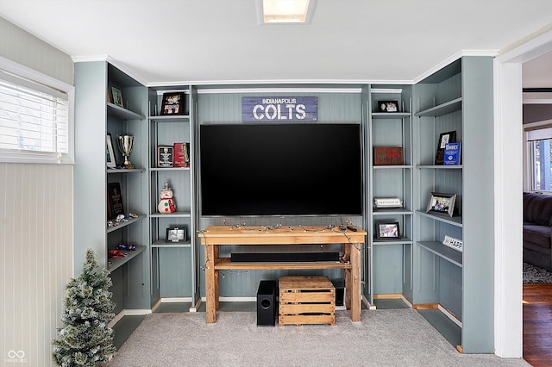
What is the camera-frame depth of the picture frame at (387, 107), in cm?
352.0
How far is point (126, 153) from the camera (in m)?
3.21
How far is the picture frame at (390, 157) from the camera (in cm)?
354.3
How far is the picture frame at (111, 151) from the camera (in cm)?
297.7
